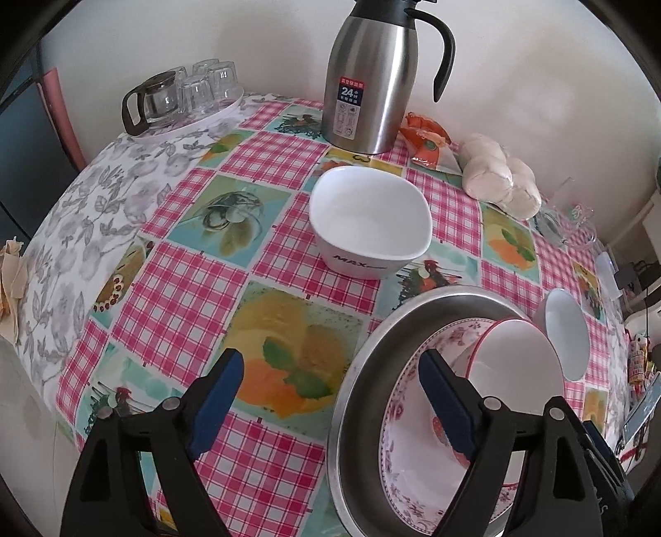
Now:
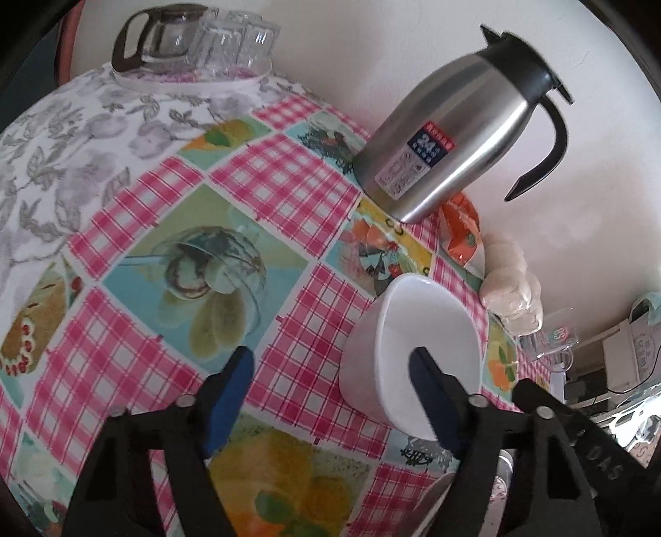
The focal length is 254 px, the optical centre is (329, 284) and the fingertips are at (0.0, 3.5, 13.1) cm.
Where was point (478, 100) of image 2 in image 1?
[371, 44]
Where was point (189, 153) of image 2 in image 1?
[203, 163]
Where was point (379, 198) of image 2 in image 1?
[345, 144]
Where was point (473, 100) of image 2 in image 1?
[366, 46]
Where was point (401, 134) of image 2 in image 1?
[334, 94]
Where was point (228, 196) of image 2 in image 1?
[233, 175]
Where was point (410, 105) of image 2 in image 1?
[331, 72]
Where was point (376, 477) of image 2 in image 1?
[370, 331]
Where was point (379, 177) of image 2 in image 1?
[335, 130]
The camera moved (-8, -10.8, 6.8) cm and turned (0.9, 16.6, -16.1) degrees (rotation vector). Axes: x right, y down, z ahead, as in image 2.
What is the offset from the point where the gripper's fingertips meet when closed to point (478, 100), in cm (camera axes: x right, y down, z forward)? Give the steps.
Match in image 1: (371, 44)
Lens distortion: too large to triangulate
Depth ~ 16.1 cm
Right of the camera ~ 14.1 cm
Down from the camera ~ -17.3 cm
From the fingertips = (right, down, depth) - fingertips = (14.1, -17.3, 16.1) - (0.0, 3.5, 13.1) = (14.1, -20.8, 3.0) cm
Would closing now pinch that exact spot? no
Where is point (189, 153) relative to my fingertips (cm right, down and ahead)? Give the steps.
Match in image 1: (203, 163)
Lens distortion: too large to triangulate
Depth ~ 18.7 cm
Right of the camera ~ -13.0 cm
Down from the camera ~ -12.2 cm
From the fingertips = (right, down, depth) - fingertips = (-13.0, -12.2, 18.7) - (0.0, 3.5, 13.1) = (-13.0, -15.7, 5.6) cm
Would closing now pinch that exact spot? no
